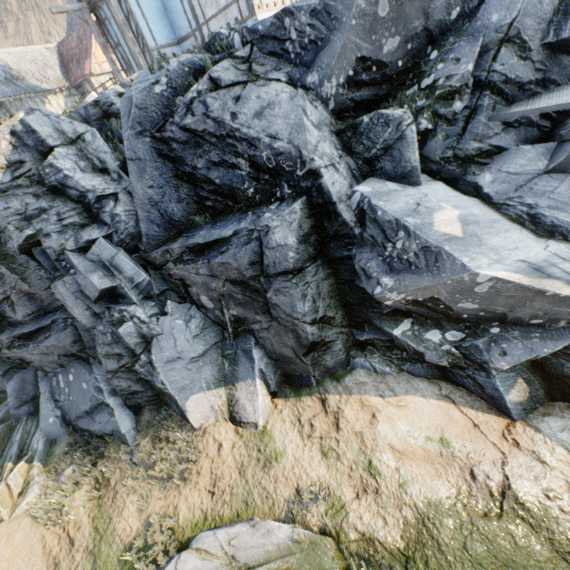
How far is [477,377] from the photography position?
22.6ft

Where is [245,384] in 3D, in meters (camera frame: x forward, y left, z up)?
(7.47, 1.04, -2.60)

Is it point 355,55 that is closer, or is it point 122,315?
point 355,55

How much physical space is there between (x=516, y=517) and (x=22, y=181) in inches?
507

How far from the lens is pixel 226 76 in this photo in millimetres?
6289

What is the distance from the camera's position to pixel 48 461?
8062 mm

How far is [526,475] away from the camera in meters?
5.73

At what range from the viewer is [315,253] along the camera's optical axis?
6.67 meters

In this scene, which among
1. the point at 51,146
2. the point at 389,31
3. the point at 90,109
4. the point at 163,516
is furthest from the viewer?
the point at 90,109

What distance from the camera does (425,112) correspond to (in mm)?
6645

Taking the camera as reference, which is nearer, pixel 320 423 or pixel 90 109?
pixel 320 423

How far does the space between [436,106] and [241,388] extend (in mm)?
8333

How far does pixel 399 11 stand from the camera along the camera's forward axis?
5844 millimetres

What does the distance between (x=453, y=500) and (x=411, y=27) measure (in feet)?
32.2

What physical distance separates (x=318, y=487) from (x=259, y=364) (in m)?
2.98

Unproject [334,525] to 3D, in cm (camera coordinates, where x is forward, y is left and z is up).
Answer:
(565, -98, -476)

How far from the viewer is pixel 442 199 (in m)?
6.48

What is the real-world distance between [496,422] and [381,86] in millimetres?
8348

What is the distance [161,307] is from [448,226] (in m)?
7.31

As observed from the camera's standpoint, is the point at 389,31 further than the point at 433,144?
No

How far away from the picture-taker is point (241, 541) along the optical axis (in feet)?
18.6

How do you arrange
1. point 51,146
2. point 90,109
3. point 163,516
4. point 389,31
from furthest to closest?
point 90,109, point 51,146, point 163,516, point 389,31

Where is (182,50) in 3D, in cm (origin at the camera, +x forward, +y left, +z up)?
(1297, 468, 1068)
